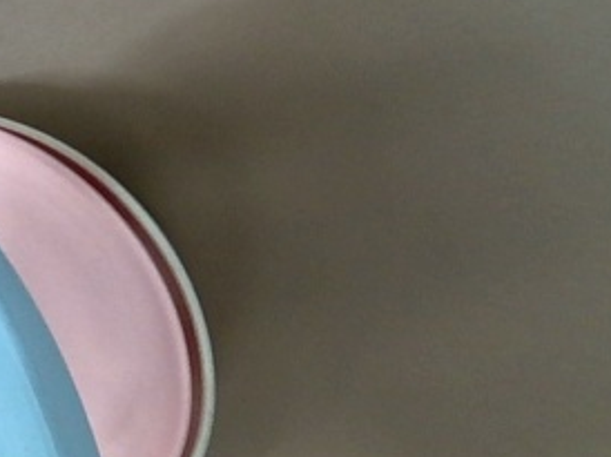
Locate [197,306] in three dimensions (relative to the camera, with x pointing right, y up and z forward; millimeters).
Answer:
(-38, -27, 298)

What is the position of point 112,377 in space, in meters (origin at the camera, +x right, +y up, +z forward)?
(-0.070, -0.055, 0.306)

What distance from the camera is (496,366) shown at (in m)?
0.32

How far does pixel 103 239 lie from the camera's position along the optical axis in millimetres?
291

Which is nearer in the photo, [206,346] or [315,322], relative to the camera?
[206,346]

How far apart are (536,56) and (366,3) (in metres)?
0.06

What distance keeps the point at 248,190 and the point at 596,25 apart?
0.408ft

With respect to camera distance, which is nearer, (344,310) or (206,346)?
(206,346)

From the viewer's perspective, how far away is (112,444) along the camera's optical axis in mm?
314

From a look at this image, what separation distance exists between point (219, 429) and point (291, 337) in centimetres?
4.9

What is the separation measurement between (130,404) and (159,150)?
94mm

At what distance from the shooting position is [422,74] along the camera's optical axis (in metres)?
0.30

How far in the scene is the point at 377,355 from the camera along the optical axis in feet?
1.08

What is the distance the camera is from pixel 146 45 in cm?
31.0

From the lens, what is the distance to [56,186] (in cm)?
28.9

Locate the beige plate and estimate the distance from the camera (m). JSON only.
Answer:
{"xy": [195, 386], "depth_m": 0.302}

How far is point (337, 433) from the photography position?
34.0 cm
